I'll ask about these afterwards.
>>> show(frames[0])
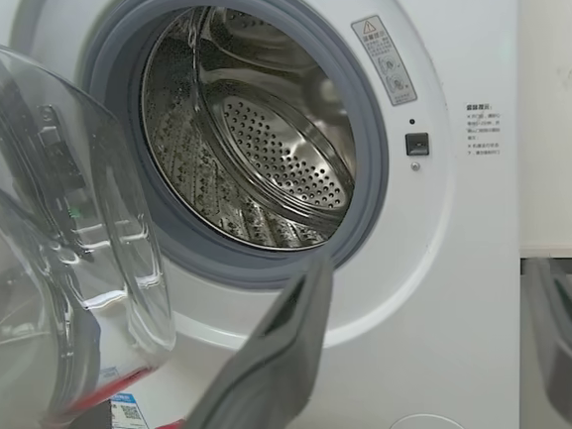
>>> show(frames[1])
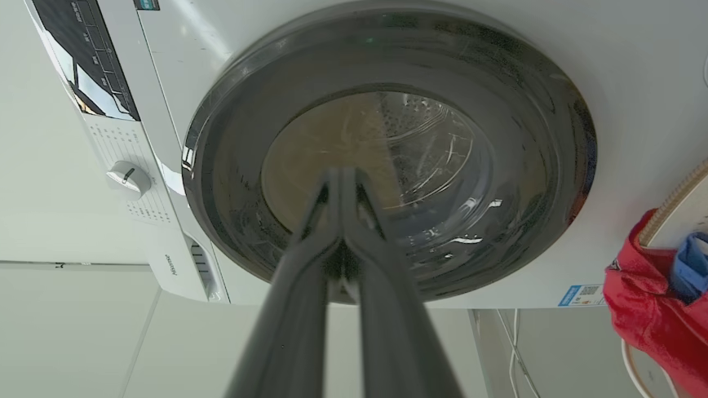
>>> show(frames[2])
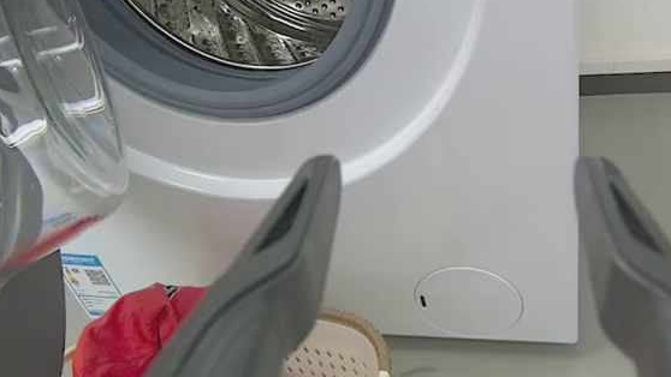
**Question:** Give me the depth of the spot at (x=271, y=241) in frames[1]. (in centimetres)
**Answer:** Looks like 57.8 centimeters.

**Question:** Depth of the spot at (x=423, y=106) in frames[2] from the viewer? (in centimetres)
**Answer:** 49.9 centimeters or so.

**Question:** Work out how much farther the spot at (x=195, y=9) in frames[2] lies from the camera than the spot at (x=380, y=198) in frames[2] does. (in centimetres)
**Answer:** Roughly 29.0 centimeters.

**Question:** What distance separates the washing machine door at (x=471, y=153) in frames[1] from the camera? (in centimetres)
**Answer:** That's 52.8 centimeters.

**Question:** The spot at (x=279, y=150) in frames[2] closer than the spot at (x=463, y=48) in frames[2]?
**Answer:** no

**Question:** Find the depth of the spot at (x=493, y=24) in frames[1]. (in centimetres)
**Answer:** Around 34.2 centimeters.

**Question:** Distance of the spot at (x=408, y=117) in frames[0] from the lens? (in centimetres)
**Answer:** Its depth is about 45.5 centimeters.

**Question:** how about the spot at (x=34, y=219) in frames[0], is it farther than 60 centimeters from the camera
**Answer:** no

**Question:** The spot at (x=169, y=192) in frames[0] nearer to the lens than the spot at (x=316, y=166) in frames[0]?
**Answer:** yes

